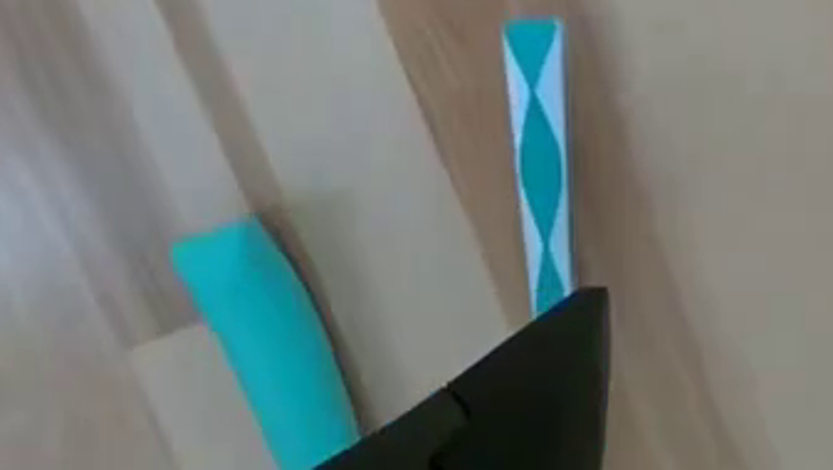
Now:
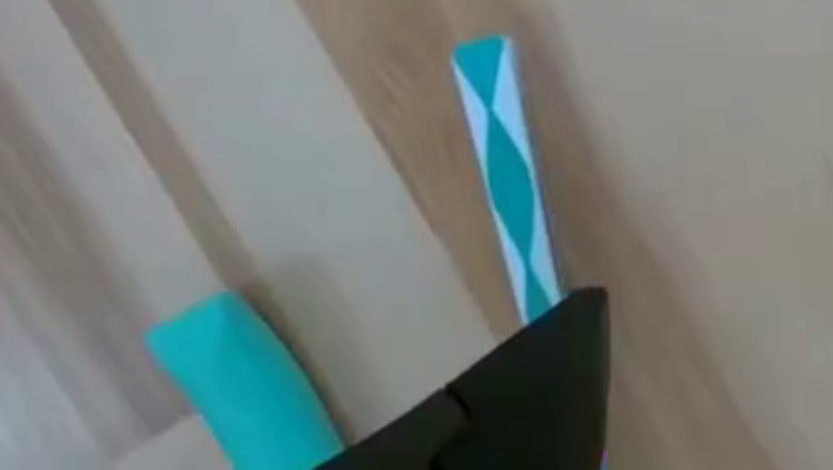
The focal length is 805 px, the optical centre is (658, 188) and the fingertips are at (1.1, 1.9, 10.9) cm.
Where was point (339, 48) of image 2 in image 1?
out of view
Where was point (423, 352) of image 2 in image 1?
[429, 299]
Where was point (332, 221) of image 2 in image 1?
[360, 164]
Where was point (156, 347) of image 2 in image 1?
[176, 257]
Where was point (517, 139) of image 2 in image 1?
[555, 126]
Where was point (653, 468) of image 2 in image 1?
[630, 457]
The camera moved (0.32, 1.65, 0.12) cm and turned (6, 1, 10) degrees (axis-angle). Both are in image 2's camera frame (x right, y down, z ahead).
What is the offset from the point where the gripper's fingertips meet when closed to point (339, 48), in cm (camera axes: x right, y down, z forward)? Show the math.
In image 1: out of view, so can't triangulate
Depth ≈ 15.6 cm
Right of the camera = (x - centre x) × depth / focal length = (339 - 658) × 15.6 / 805 = -6.2 cm
Down from the camera = (y - centre y) × depth / focal length = (48 - 188) × 15.6 / 805 = -2.7 cm
From the fingertips = (right, down, depth) - fingertips = (-6.2, -2.7, 15.6) - (1.1, 1.9, 10.9) = (-7.3, -4.6, 4.7) cm
If I closed now, would that point be between the fingertips? no
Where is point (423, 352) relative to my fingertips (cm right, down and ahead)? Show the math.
In image 1: (429, 299)
Lens distortion: small
Without the rotation = (429, 299) rotated by (-6, -1, -10) degrees = (439, 428)
Disparity in y = 428 - 352 = 76 px
Pixels from centre = 428 - 188 = 240 px
Depth = (focal length × move down - pixels from centre × move ahead) / disparity = (805 × 1.65 - 240 × 0.12) / 76 = (1328.25 - 28.8) / 76 = 1299.45 / 76 = 17.1 cm
Right of the camera = (x - centre x) × depth / focal length = (423 - 658) × 17.1 / 805 = -5.0 cm
Down from the camera = (y - centre y) × depth / focal length = (352 - 188) × 17.1 / 805 = 3.5 cm
From the fingertips = (right, down, depth) - fingertips = (-5.0, 3.5, 17.1) - (1.1, 1.9, 10.9) = (-6.1, 1.6, 6.2) cm
If I closed now, would that point be between the fingertips? no
